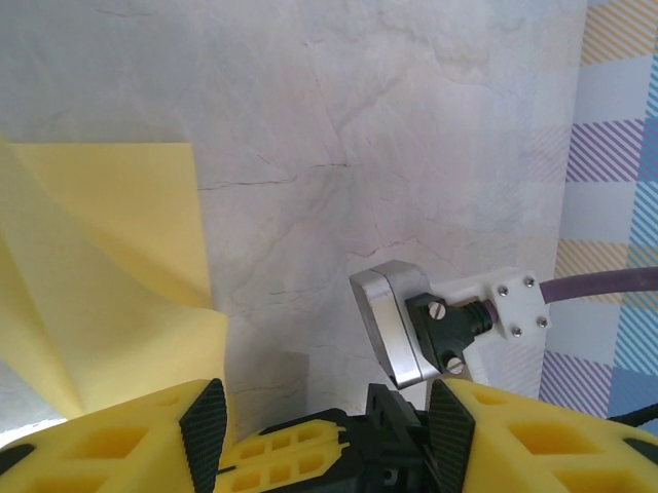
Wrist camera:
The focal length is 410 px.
Question: Are the gripper fingertips closer than 19 centimeters to the yellow creased paper sheet located at [108, 324]?
Answer: yes

